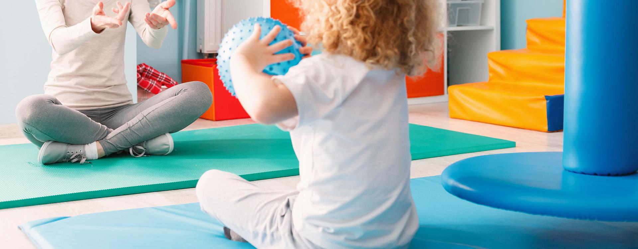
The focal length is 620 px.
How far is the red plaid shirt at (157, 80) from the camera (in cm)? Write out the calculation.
Edges: (137, 64), (176, 85)
True size ≈ 24.1 cm
Size in the image = sqrt((176 - 137)^2 + (85 - 64)^2) = 44 px
Depth = focal length * true size / size in the image = 620 * 24.1 / 44 = 339.6 cm
